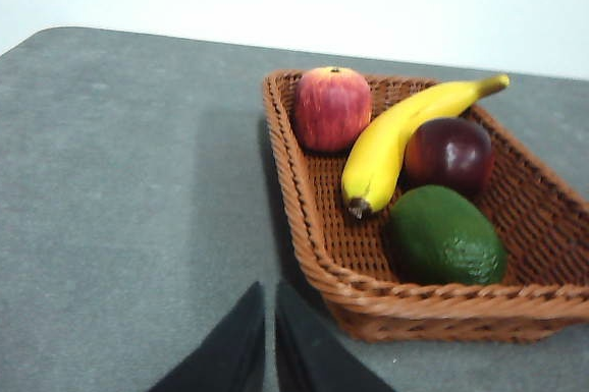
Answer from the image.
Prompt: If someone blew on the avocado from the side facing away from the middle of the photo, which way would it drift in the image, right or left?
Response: Left.

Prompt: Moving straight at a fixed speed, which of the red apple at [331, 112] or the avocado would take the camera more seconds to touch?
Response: The red apple.

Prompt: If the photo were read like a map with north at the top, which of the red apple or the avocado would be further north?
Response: The red apple.

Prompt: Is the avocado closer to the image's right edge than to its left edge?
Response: Yes.

